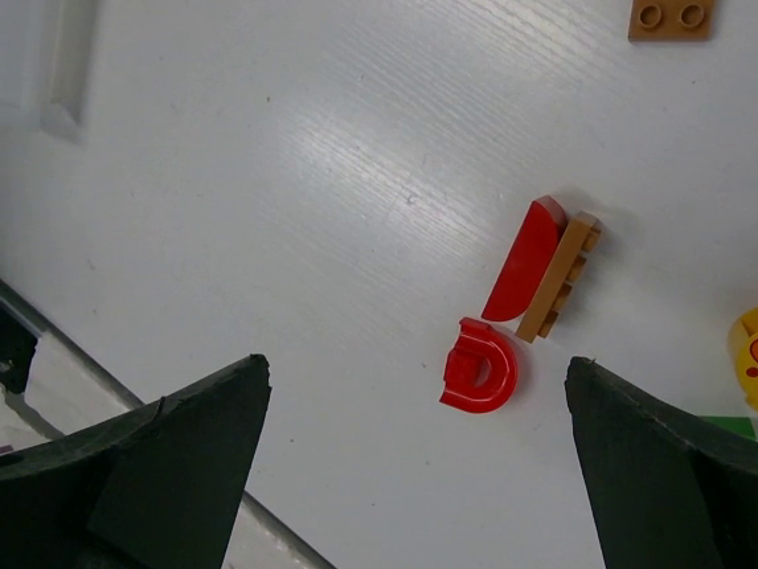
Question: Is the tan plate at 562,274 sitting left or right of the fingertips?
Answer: right

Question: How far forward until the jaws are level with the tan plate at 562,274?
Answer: roughly 82 mm

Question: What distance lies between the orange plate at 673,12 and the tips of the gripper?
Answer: roughly 187 mm

